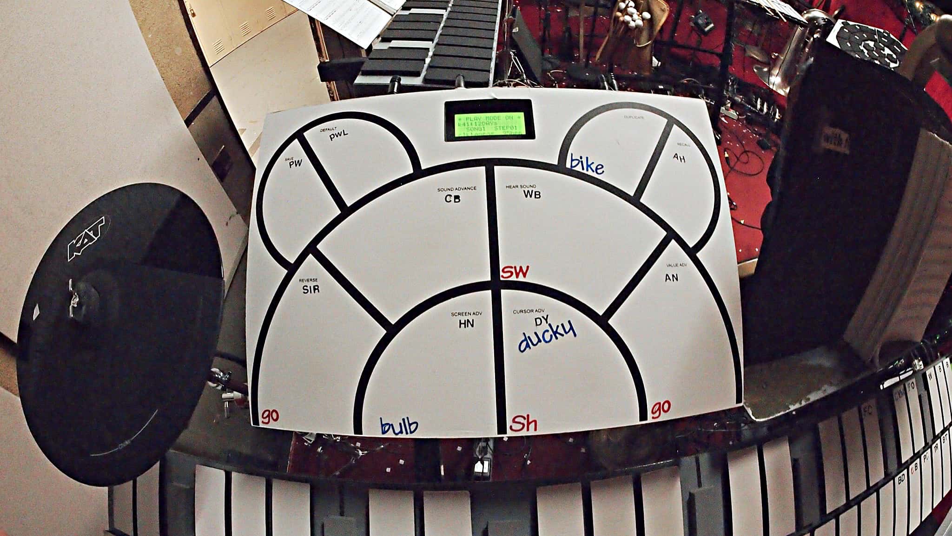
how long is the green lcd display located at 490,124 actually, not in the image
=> 7.2 cm
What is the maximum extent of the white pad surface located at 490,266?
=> 47.9 cm
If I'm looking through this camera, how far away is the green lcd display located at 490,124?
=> 70.7 cm
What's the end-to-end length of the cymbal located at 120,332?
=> 29.1 cm
